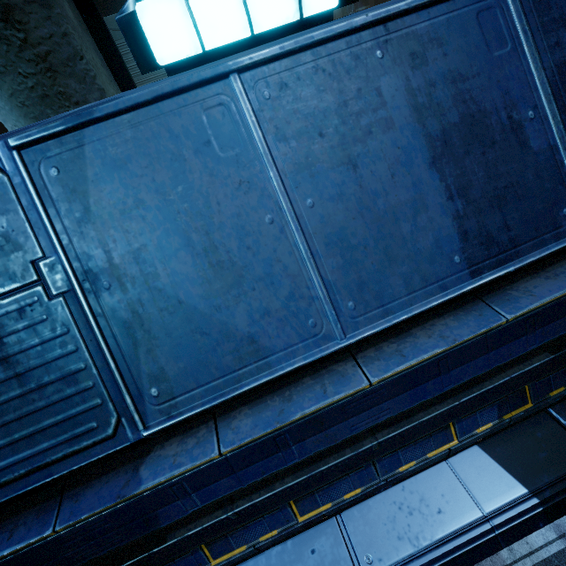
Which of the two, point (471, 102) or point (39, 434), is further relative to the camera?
point (471, 102)

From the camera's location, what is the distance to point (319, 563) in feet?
5.17

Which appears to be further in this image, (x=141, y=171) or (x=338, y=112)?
(x=338, y=112)

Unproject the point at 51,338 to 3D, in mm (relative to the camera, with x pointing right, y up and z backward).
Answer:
(-657, -157, -804)

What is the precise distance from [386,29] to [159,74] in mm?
10583

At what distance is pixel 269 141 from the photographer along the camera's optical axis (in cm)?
85

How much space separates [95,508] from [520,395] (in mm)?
2074

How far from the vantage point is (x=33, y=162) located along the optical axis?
2.60 ft

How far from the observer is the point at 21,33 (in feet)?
5.73

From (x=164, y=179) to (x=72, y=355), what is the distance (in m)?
0.57

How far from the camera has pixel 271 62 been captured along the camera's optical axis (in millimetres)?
851

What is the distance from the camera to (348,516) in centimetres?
169

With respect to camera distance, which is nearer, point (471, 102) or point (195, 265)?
point (195, 265)

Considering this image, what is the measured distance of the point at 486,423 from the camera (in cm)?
162

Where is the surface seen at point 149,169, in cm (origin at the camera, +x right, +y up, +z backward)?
(-39, 33, -82)

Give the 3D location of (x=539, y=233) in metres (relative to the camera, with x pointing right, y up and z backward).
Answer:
(0.86, 0.17, -0.95)

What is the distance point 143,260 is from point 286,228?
432 millimetres

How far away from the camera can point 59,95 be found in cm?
195

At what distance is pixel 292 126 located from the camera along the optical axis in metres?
0.86

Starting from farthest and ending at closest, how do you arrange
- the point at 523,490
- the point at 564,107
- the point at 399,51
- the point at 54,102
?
the point at 54,102 > the point at 523,490 > the point at 564,107 > the point at 399,51

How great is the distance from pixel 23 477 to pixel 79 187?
2.74 feet

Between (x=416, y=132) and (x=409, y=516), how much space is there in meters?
1.98

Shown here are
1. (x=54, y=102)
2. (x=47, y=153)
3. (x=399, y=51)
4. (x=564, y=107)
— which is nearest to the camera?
(x=47, y=153)
